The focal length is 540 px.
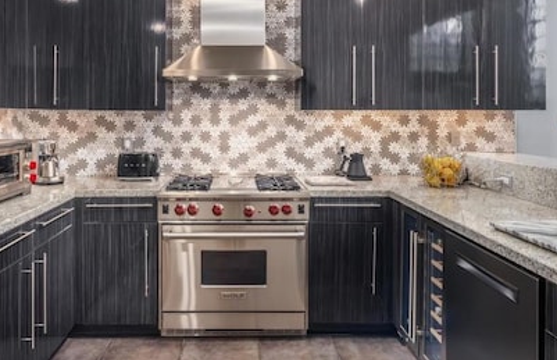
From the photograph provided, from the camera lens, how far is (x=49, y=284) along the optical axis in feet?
8.99

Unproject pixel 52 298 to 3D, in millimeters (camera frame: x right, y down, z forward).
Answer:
(-1199, 624, 2791)

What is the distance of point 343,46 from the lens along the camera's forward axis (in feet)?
11.5

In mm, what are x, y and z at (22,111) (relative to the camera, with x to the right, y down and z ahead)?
(-1817, -483, 3669)

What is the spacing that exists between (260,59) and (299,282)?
1.41m

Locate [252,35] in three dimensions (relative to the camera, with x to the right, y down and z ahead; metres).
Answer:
(-0.18, -0.95, 3.47)

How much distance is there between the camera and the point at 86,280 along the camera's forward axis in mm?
3223

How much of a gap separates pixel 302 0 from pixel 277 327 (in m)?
2.07

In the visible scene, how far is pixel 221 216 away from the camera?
127 inches

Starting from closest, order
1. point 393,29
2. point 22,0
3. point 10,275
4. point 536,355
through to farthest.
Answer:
point 536,355, point 10,275, point 22,0, point 393,29

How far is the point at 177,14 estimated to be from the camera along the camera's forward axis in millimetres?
3758

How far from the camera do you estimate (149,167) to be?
142 inches

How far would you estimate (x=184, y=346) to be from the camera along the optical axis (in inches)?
126

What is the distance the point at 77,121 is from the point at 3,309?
1.89m

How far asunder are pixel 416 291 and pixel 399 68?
145 centimetres

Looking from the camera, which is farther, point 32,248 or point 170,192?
point 170,192

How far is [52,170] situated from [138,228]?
2.40 ft

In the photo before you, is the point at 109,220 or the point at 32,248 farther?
the point at 109,220

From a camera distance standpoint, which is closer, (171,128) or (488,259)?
(488,259)

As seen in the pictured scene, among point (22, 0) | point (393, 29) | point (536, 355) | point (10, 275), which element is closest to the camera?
point (536, 355)

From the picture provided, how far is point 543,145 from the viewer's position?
4.11 m

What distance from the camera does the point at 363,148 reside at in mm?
3928

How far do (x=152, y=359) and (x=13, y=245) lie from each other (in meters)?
1.15
